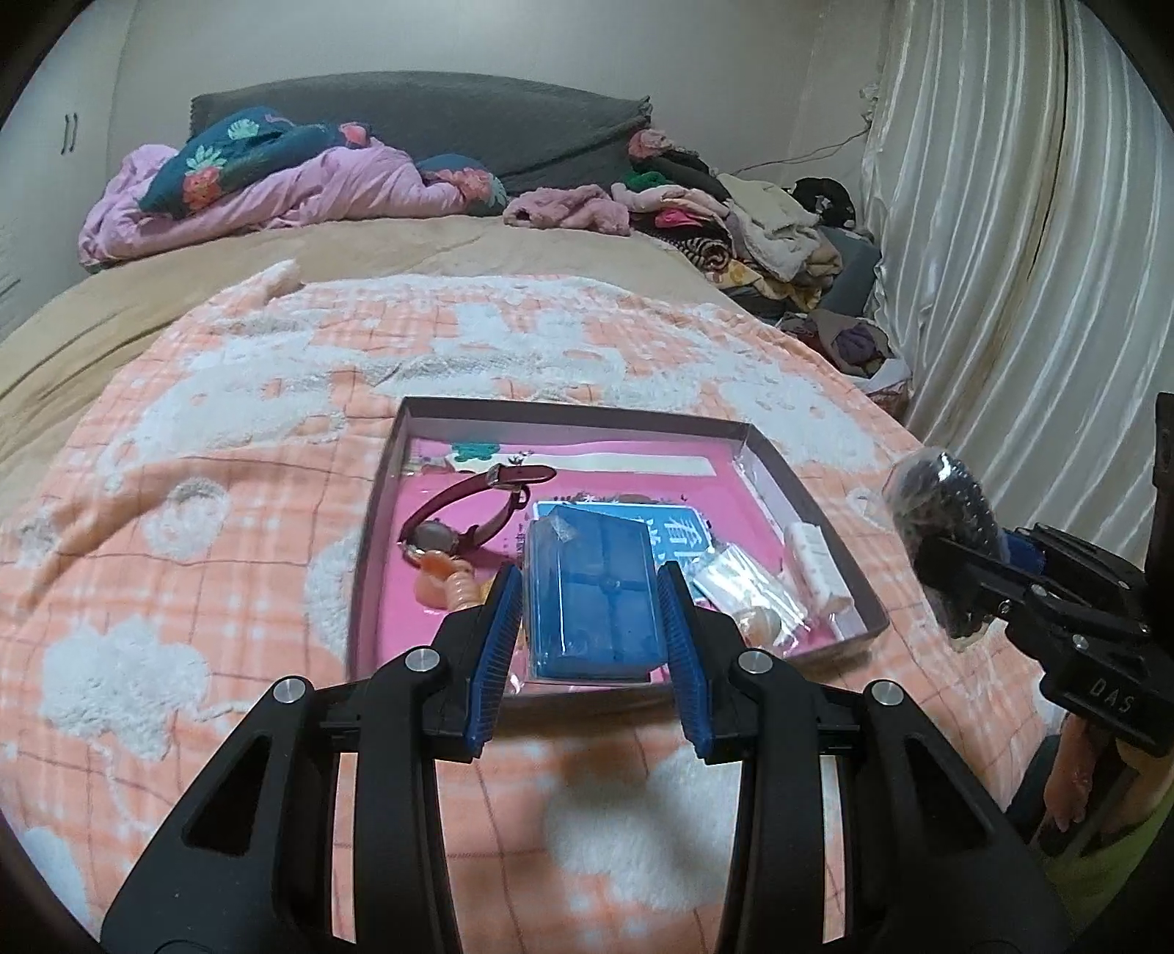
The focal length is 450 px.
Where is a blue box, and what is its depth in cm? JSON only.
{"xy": [593, 610], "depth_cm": 9.8}
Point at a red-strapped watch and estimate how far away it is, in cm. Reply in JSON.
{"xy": [422, 534], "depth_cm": 25.1}
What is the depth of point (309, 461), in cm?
27.6
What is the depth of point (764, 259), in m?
1.529
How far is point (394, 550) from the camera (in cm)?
24.8
